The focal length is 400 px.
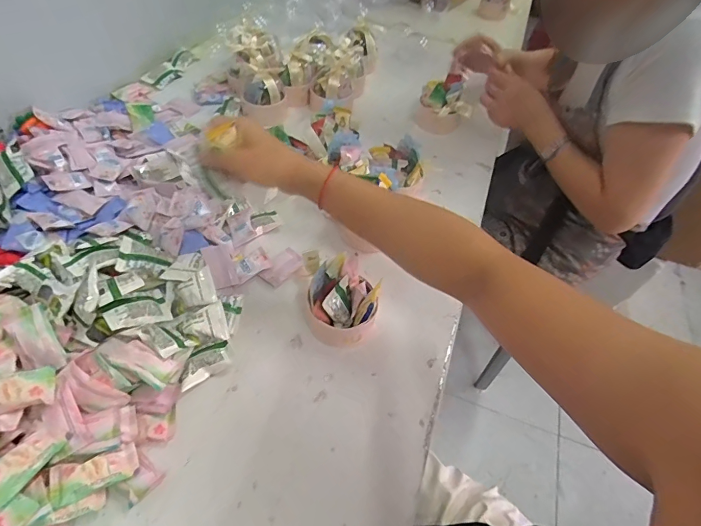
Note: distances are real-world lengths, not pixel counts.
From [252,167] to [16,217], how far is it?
0.344 metres

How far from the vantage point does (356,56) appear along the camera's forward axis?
81.8cm

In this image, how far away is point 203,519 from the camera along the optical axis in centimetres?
36.2

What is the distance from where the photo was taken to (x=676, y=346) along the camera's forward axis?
9.92 inches

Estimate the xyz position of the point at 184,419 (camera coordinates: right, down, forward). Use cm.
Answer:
(-16.8, 15.9, 41.0)

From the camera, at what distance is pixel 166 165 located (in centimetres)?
58.9

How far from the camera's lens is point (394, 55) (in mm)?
1037

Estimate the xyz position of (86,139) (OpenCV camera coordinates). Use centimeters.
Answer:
(-42.2, -19.8, 64.5)

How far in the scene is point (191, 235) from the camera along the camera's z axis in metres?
0.526

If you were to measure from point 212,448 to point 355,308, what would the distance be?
0.202 metres

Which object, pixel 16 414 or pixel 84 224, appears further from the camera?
pixel 84 224

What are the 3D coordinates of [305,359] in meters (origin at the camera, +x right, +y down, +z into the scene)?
(-0.052, 0.111, 0.467)

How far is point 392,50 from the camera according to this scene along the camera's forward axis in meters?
1.034

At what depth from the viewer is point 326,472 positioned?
0.391 metres

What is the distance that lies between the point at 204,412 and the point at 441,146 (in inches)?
23.81

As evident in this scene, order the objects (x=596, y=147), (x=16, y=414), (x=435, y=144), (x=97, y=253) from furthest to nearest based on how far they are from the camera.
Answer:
(x=435, y=144), (x=596, y=147), (x=97, y=253), (x=16, y=414)

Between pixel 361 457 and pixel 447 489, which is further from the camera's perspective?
pixel 447 489

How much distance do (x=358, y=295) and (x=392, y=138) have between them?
1.390 feet

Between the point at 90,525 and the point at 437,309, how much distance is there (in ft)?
1.365

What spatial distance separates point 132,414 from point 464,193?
1.865ft

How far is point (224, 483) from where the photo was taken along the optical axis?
1.248 ft

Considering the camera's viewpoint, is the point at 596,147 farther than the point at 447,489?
Yes

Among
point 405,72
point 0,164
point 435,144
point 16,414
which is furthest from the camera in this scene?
point 405,72
